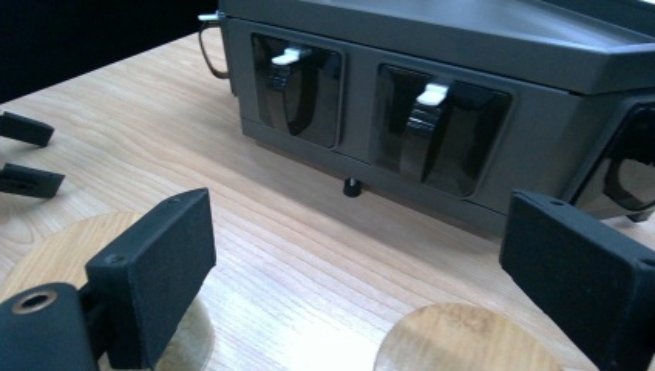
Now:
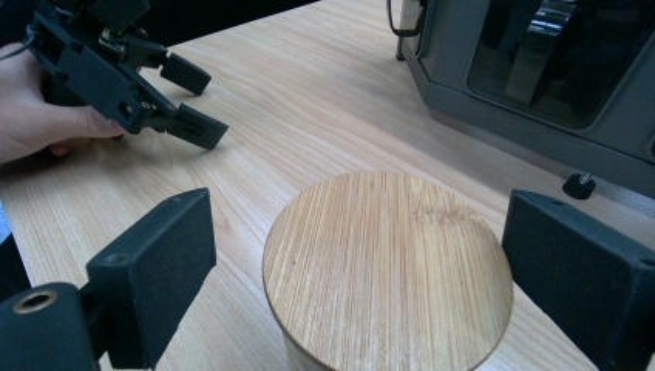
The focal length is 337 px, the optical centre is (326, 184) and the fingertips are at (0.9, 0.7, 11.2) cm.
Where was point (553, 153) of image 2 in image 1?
[327, 165]
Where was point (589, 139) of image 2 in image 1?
[341, 153]
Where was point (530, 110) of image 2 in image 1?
[299, 136]
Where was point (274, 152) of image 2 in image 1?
[111, 192]
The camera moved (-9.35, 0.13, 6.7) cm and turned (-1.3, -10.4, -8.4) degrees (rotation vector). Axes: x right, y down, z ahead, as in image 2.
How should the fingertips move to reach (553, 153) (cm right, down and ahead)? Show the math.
Same point in image 1: (327, 165)
Lens distortion: small
Without the rotation = (327, 165) rotated by (1.3, 10.4, 8.4) degrees = (392, 162)
Shift in x = 392 - 553 = -161 px
Pixels from centre = 392 - 326 = 66 px
Depth = (focal length · move right - pixels from centre · move ahead) / shift = (337 · (-9.35) - 66 · 6.7) / (-161) = (-3150.95 - 442.2) / (-161) = -3593.15 / (-161) = 22.3 cm
Right of the camera ≈ 15.2 cm
Down from the camera ≈ -2.1 cm
From the fingertips = (right, down, depth) - fingertips = (15.2, -2.1, 22.3) - (0.9, 0.7, 11.2) = (14.3, -2.8, 11.1) cm
Between the fingers? no
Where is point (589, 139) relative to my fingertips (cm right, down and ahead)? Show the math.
Same point in image 1: (341, 153)
Lens distortion: small
Without the rotation = (341, 153) rotated by (1.3, 10.4, 8.4) degrees = (409, 152)
Shift in x = 409 - 589 = -180 px
Pixels from centre = 409 - 326 = 83 px
Depth = (focal length · move right - pixels from centre · move ahead) / shift = (337 · (-9.35) - 83 · 6.7) / (-180) = (-3150.95 - 556.1) / (-180) = -3707.05 / (-180) = 20.6 cm
Right of the camera ≈ 16.3 cm
Down from the camera ≈ -2.8 cm
From the fingertips = (right, down, depth) - fingertips = (16.3, -2.8, 20.6) - (0.9, 0.7, 11.2) = (15.4, -3.5, 9.4) cm
Between the fingers? no
